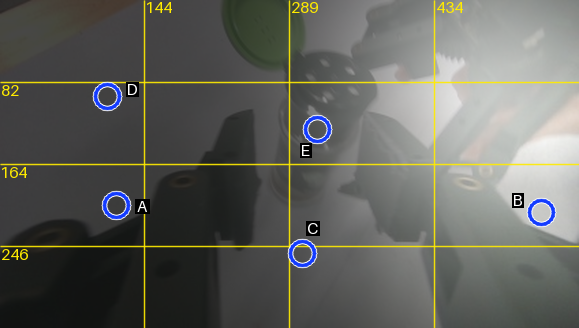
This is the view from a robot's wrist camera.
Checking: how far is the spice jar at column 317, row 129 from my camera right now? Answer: 13.3 centimetres
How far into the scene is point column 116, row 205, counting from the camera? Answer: 19.5 centimetres
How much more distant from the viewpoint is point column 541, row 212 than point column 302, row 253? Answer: 3.7 centimetres
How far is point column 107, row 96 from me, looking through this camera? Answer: 23.5 centimetres
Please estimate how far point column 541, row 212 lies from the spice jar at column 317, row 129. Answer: 21.8 centimetres
